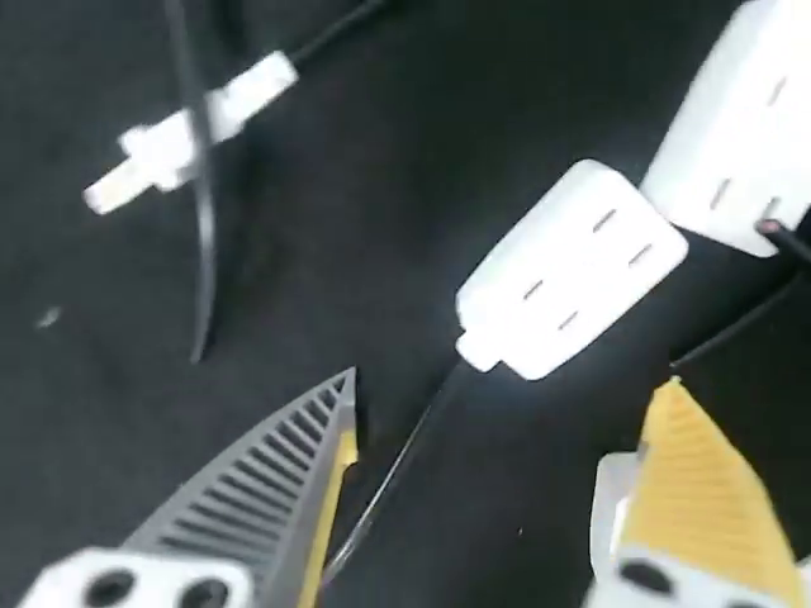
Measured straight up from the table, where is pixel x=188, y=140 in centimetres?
about 2 cm
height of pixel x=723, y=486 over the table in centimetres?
about 7 cm
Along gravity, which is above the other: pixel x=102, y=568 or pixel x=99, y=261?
pixel x=102, y=568
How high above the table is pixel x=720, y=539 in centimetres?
about 8 cm
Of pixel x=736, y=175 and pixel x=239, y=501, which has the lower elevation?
pixel x=736, y=175
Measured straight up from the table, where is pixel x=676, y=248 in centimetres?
about 2 cm
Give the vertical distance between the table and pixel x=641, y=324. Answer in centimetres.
about 0 cm
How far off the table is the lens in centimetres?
about 14 cm
